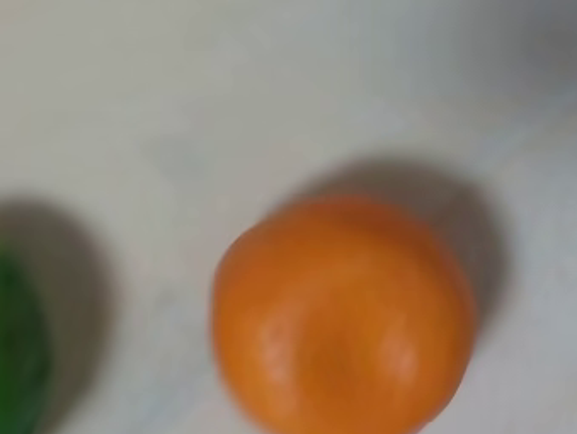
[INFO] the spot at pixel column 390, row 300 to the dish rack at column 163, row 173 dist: no dish rack in this image
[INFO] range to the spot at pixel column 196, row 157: 26 cm
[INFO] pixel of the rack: rack not found
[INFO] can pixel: no can visible
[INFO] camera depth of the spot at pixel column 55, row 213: 26 cm
